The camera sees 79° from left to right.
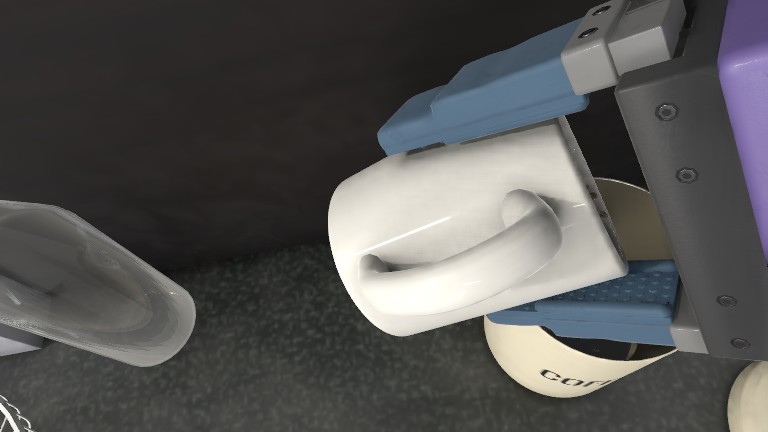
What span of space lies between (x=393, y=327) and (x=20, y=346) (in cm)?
37.7

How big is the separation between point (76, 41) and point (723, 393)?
1.479ft

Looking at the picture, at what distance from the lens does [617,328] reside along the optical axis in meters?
0.171

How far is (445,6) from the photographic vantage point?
227 mm

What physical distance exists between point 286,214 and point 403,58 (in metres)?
0.173

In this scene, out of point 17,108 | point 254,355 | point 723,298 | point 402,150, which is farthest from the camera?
point 254,355

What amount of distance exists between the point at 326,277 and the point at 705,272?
316 mm

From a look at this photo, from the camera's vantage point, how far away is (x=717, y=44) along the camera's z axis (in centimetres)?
10.0

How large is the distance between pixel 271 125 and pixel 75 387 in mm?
291

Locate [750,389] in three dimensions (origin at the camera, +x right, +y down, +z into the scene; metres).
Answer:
(0.248, 0.117, 0.315)

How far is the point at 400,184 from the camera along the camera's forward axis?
17.1cm

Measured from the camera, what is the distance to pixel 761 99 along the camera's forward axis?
0.093 m

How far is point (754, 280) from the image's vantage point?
0.120m

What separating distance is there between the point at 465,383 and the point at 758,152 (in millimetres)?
292

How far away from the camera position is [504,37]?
0.820 ft

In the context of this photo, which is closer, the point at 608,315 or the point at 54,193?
the point at 608,315

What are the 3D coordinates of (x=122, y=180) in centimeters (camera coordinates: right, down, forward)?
(-17.1, -2.3, 30.5)

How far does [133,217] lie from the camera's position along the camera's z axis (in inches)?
13.53

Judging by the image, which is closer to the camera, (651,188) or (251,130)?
(651,188)

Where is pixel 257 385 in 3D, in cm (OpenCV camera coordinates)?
(-10.1, 13.5, 37.0)

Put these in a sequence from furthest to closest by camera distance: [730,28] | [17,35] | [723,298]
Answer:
[17,35] > [723,298] > [730,28]

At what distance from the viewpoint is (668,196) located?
117 millimetres

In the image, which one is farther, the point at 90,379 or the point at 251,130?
the point at 90,379
